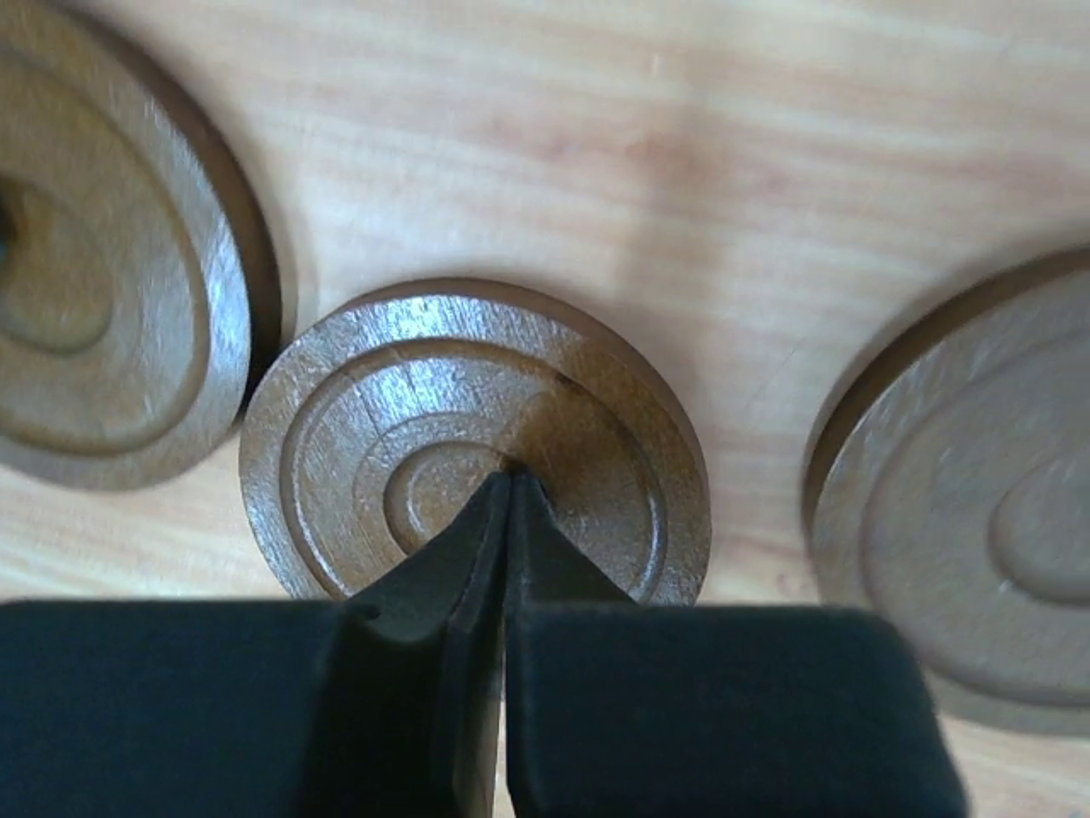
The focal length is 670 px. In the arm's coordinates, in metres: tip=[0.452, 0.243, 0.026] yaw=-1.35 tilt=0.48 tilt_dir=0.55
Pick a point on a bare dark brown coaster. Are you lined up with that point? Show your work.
Bare dark brown coaster: pixel (138, 246)
Where the gripper would land: (517, 477)
Error right in the picture ≈ -0.077 m
Error up in the picture ≈ 0.054 m
Picture right, in the arm's axes = (cos(yaw), sin(yaw)) = (cos(-1.35), sin(-1.35)) = (0.219, -0.976)
Picture up, in the arm's axes = (-sin(yaw), cos(yaw)) = (0.976, 0.219)
Move = error right × picture right + error up × picture up = -0.077 × (0.219, -0.976) + 0.054 × (0.976, 0.219) = (0.036, 0.087) m
Goal = tip + move = (0.452, 0.243) + (0.036, 0.087) = (0.488, 0.330) m
Distance to move = √(0.036² + 0.087²) = 0.094 m
Lined up (within 0.02 m)? 0.094 ≥ 0.02, so no
